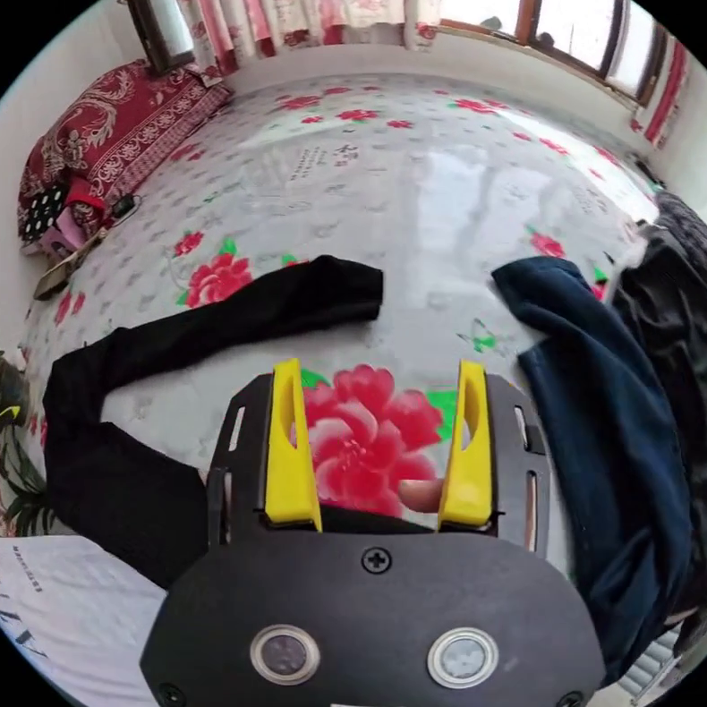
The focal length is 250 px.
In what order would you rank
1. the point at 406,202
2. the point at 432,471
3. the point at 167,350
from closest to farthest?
the point at 432,471 → the point at 167,350 → the point at 406,202

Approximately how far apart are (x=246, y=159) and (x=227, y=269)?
0.564 meters

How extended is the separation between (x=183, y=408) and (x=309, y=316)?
0.296 meters

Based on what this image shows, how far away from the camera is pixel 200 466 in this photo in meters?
0.363

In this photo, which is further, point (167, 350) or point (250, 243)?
point (250, 243)

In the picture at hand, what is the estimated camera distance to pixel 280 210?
0.561 metres

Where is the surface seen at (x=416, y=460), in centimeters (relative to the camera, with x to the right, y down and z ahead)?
(9.0, 15.4, 33.3)

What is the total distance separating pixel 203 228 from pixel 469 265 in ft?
2.234

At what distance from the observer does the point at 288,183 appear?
0.606 meters

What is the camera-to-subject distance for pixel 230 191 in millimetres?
637

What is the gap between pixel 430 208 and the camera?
0.513 meters

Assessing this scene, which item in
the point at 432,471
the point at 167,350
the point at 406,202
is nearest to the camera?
the point at 432,471

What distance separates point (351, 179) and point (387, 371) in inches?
21.08

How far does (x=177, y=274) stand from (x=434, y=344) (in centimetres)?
62.0

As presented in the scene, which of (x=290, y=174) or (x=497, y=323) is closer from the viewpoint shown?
(x=497, y=323)

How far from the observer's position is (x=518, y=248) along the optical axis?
455 mm

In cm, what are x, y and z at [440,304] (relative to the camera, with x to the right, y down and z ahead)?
(15.2, -8.7, 42.0)

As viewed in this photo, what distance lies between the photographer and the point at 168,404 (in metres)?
0.411

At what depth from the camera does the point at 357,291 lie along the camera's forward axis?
0.400 meters

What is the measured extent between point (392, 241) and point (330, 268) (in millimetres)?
181

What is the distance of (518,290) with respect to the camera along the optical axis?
39.2 centimetres

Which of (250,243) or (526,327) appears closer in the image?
(526,327)

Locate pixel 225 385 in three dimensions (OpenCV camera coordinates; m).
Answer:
(-0.226, 0.054, 0.410)
